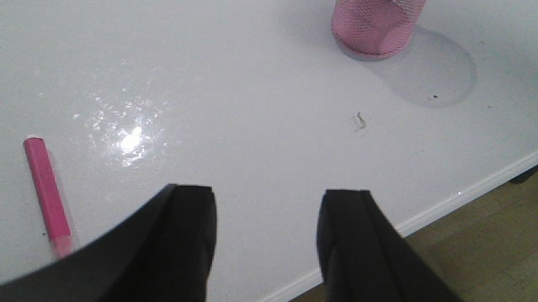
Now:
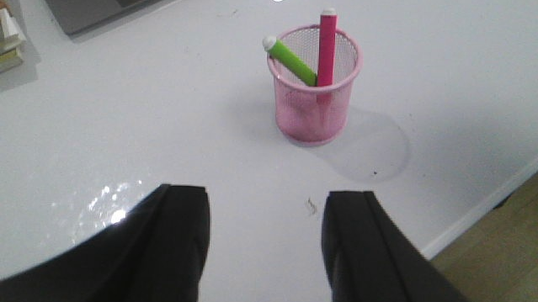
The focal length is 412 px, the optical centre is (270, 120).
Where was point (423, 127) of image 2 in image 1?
[495, 58]
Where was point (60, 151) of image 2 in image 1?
[94, 23]
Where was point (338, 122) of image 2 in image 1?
[404, 36]
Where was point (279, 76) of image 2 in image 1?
out of view
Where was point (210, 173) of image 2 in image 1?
[252, 71]
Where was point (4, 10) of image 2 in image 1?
out of view
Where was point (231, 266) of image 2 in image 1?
[266, 166]
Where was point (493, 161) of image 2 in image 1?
out of view
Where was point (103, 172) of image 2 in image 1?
[139, 52]
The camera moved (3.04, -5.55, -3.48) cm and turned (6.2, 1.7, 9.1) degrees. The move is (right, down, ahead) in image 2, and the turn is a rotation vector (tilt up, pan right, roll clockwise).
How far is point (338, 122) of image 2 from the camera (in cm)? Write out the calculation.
Same point in image 1: (404, 36)
Lens distortion: small
Without the rotation = (404, 36) rotated by (-6.2, -1.7, -9.1) degrees = (377, 63)
Shift in y = 63 − 122 = -59 px
Pixels from centre = 63 − 120 = -57 px
Depth = (focal length × move down − pixels from centre × move ahead) / shift = (412 × (-5.55) − (-57) × (-3.48)) / (-59) = (-2286.6 − 198.36) / (-59) = -2484.96 / (-59) = 42.1 cm
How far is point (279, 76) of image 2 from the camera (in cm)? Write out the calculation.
Same point in image 1: out of view, so can't triangulate
Estimated depth ≈ 37.3 cm
